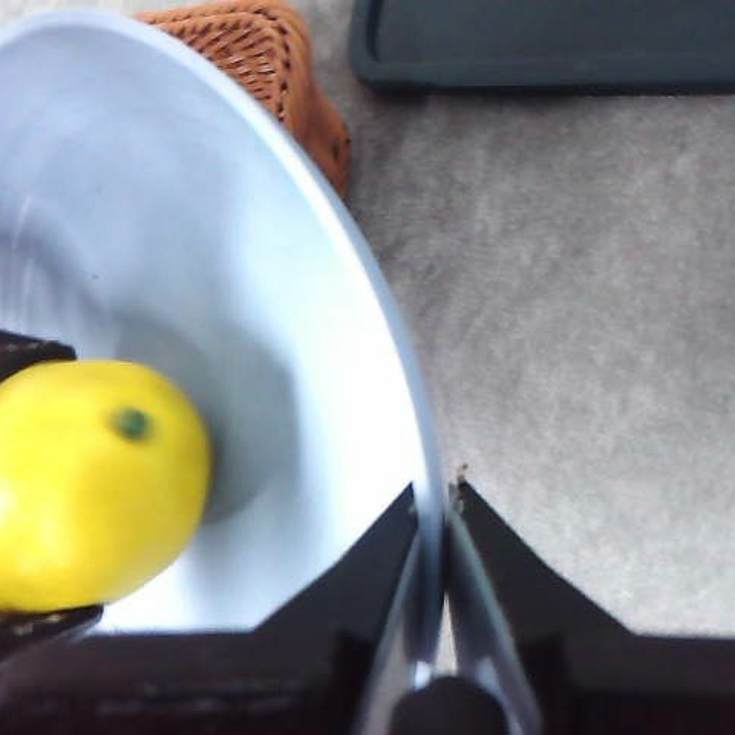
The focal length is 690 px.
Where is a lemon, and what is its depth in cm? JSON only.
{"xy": [74, 470], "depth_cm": 15.0}
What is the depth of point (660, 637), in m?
0.06
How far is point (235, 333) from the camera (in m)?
0.17
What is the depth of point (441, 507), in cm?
11.3
